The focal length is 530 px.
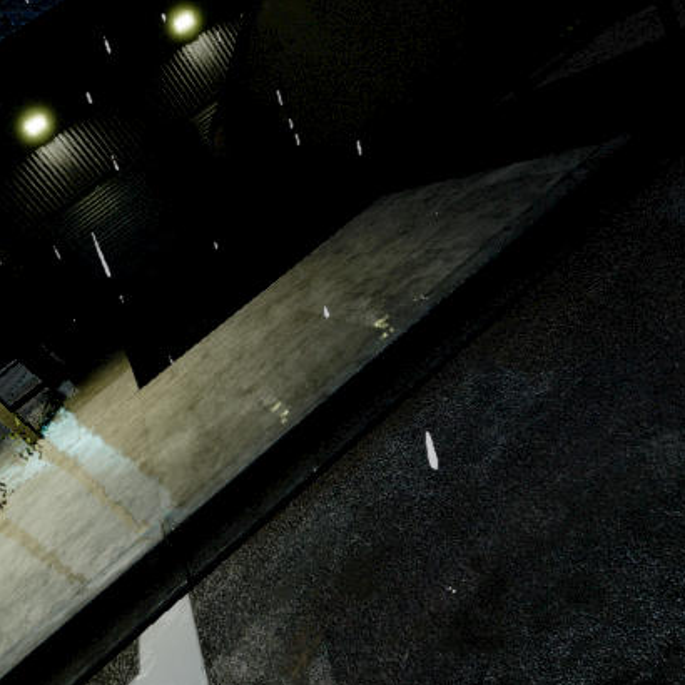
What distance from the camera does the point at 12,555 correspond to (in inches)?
230

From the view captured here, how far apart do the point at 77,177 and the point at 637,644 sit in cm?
1729

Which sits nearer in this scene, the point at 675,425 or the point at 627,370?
the point at 675,425

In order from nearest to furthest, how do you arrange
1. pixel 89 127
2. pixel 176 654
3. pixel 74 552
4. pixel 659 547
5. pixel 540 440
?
pixel 659 547 → pixel 540 440 → pixel 176 654 → pixel 74 552 → pixel 89 127

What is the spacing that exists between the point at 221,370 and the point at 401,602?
193 inches

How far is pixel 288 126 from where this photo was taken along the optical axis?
457 inches

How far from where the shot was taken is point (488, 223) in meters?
5.60

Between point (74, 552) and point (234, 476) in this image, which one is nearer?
point (234, 476)

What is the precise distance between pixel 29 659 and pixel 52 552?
62.7 inches

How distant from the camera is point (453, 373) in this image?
4118mm

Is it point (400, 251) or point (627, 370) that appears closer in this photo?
point (627, 370)

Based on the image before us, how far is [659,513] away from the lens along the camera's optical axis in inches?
86.5

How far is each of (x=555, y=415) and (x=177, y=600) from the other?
2910 mm

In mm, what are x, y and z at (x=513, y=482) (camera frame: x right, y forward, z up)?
(931, 2821, -771)

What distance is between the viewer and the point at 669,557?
6.61 ft

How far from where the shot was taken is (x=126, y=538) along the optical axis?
4.43 meters

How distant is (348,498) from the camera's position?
11.6 ft

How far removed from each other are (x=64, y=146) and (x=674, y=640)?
1759 cm

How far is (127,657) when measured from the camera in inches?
137

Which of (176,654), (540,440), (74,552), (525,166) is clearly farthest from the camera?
(525,166)

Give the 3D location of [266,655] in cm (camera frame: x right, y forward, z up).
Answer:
(-42, 277, -175)

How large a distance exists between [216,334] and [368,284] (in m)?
3.56

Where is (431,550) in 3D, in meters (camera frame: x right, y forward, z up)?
(0.48, 2.74, -1.13)
